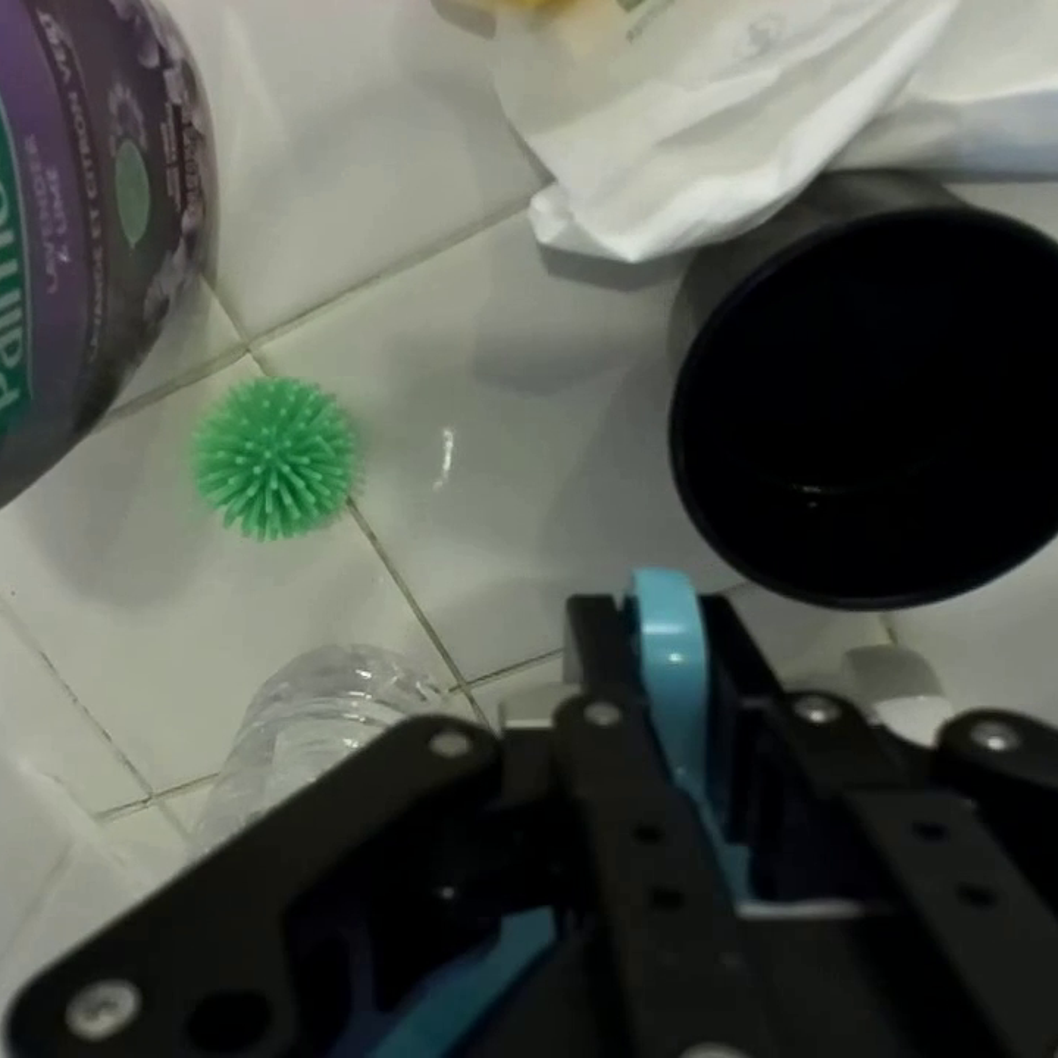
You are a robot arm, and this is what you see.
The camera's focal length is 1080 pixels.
Would swinging the camera right bring the black measuring cup closer to the middle of the image?
=> yes
Suppose the black measuring cup gets nudged to the right in the picture; would it end up more centred?
=> no
Is the green spiky ball's pixel x-coordinate less than half the image width?
=> yes
